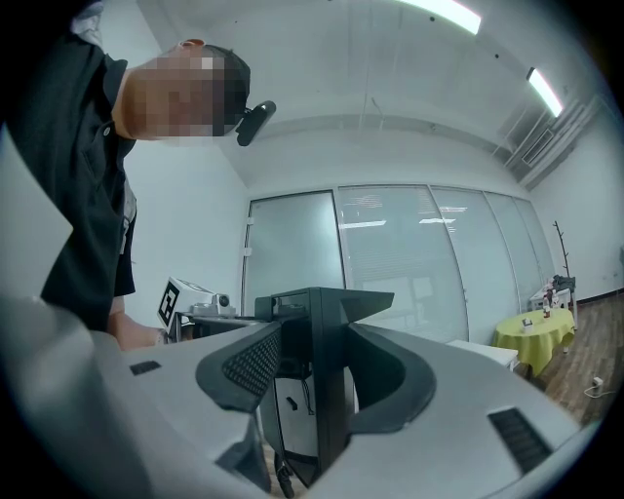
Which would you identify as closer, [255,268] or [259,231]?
[255,268]

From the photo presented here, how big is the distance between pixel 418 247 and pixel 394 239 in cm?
24.4

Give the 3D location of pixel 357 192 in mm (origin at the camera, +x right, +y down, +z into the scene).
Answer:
(437, -563, 1380)

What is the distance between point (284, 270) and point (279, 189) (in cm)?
84.7

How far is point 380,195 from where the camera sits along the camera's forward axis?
134.8 centimetres

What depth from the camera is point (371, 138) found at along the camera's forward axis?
1.632m

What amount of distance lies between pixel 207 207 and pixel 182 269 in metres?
0.462

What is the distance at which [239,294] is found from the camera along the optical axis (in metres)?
1.137

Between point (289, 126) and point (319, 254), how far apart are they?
1781 mm

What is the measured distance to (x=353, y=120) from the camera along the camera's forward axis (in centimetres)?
157.8

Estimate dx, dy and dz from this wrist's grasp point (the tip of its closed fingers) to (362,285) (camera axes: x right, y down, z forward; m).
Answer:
(0.388, 0.229, 0.994)

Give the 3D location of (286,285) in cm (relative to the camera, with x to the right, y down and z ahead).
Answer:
(-22.0, 29.2, 116.1)

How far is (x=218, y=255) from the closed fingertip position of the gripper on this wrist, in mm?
1105

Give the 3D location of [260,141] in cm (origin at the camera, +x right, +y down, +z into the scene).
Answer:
(-77.0, -157.5, 181.4)

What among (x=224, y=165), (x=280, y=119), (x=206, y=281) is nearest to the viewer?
(x=206, y=281)

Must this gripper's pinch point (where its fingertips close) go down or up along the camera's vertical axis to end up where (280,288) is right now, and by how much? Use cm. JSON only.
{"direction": "down", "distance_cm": 27.2}

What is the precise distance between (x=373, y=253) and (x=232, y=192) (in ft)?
4.441

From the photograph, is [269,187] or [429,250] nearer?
[429,250]

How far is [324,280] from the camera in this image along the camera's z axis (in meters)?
1.144

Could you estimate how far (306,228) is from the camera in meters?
1.307

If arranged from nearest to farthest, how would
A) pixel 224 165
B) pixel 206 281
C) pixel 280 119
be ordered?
pixel 206 281 → pixel 224 165 → pixel 280 119

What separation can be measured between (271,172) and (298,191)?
1.531 feet

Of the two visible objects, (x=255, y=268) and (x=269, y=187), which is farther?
(x=269, y=187)

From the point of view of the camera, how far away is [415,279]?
107.3cm

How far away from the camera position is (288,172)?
5.016 ft

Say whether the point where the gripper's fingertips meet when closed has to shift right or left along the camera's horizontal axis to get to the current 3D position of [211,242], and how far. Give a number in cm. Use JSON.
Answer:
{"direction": "left", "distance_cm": 70.5}

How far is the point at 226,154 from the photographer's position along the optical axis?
3.588ft
